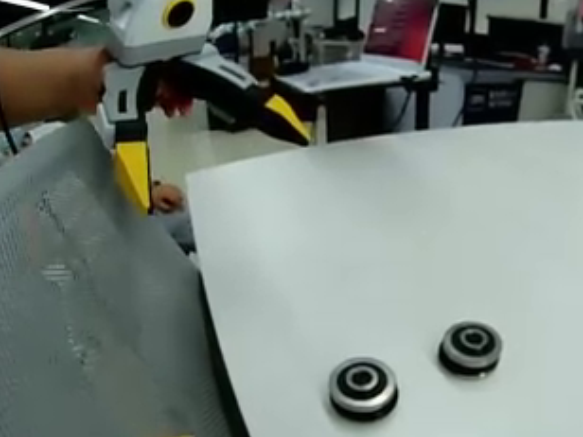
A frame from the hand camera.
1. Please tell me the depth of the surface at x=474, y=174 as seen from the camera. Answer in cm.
I'd estimate 52.9 cm.
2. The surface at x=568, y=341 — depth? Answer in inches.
It's roughly 9.4 in from the lens.
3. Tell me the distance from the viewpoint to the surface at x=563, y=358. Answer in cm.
It's roughly 22.6 cm from the lens.
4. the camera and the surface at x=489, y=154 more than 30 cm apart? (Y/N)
Y
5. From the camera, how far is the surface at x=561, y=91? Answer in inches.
The depth is 75.8 in.
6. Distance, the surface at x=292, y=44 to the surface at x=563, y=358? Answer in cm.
About 395.3 cm.
